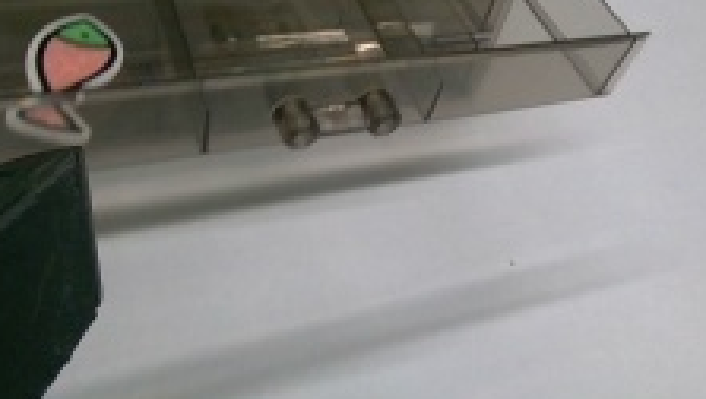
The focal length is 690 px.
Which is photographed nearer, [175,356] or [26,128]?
[26,128]

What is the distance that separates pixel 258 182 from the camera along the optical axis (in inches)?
11.04

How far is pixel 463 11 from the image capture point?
277 millimetres

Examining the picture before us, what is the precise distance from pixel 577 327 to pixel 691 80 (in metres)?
0.200

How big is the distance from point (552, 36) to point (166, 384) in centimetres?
18.5

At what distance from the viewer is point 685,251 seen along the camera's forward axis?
0.297 meters

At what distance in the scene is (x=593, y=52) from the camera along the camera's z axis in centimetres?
22.0

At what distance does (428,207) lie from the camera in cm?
28.7

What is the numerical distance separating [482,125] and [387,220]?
0.079m

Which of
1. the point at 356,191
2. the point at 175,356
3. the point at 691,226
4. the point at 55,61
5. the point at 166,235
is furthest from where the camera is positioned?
the point at 691,226

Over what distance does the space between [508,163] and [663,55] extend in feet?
0.507

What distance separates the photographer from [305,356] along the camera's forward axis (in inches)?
9.32

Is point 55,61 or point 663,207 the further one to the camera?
point 663,207

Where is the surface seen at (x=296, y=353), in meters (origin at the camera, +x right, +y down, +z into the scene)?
(-0.019, 0.052, 0.237)

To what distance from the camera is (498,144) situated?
12.52 inches

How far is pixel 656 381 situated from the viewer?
0.255 metres

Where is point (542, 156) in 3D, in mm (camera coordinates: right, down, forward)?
(89, -20, 319)

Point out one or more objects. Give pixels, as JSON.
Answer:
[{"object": "small clear knob", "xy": [337, 115]}]
